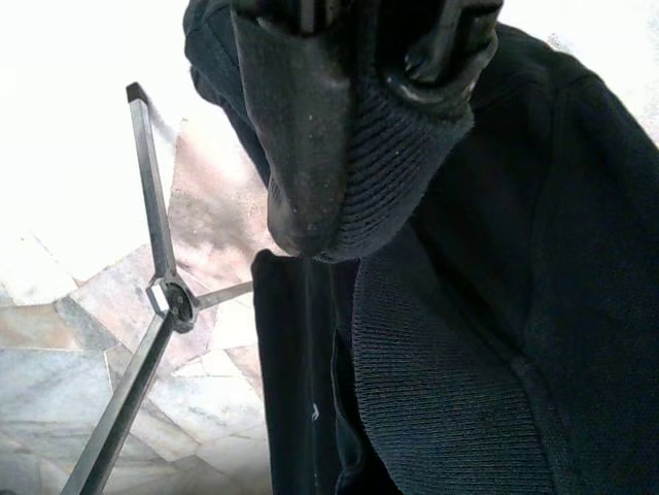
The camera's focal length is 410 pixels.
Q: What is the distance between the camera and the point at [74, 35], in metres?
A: about 0.598 m
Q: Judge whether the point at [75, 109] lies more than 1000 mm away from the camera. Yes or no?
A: no
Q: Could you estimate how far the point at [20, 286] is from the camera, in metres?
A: about 0.827 m
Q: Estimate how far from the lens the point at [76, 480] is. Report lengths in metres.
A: about 0.291 m
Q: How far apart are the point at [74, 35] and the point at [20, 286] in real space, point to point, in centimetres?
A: about 52.6 cm
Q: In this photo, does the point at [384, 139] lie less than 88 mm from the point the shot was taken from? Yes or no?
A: yes
